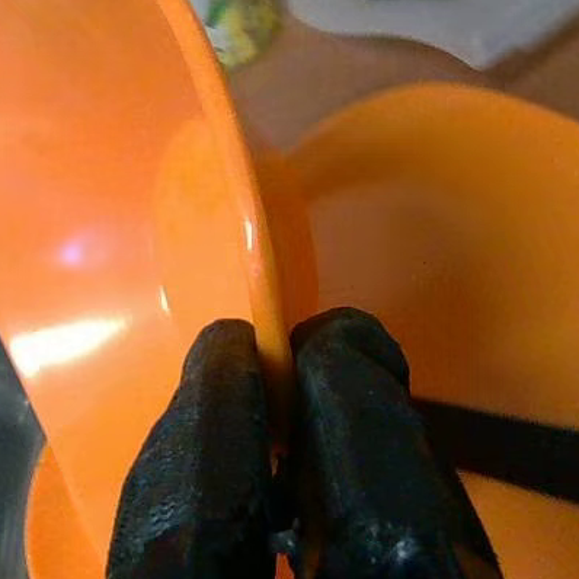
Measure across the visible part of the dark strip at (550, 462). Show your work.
Real size ≈ 1.6 cm
Edges: (545, 494), (558, 426)
Size in the image = sqrt((558 - 545)^2 + (494 - 426)^2) = 69 px
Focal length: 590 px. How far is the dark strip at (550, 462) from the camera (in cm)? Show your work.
Depth = focal length * real size / size in the image = 590 * 1.6 / 69 = 13.7 cm
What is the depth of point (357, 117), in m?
0.22
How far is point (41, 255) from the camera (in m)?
0.24
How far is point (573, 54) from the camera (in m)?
0.21
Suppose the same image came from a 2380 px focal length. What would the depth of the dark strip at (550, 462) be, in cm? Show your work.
Depth = focal length * real size / size in the image = 2380 * 1.6 / 69 = 55.2 cm
